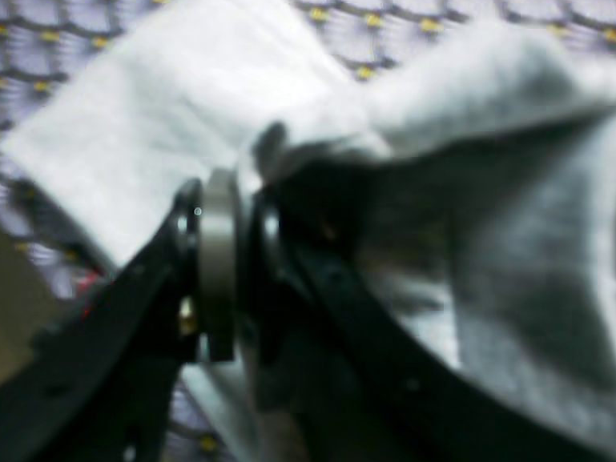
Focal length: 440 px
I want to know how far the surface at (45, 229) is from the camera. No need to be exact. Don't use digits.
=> Two hundred four millimetres
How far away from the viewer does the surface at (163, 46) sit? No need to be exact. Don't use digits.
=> Two hundred five millimetres
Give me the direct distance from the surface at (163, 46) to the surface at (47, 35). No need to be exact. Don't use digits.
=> Sixty-three millimetres
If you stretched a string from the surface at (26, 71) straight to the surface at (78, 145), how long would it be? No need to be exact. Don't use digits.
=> Fifty-two millimetres
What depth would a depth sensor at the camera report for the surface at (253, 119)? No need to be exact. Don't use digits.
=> Two hundred two millimetres
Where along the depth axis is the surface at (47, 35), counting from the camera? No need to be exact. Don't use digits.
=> Two hundred seven millimetres
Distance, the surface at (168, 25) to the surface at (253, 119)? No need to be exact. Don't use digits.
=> Sixty-five millimetres
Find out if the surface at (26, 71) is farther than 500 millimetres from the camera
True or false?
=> False
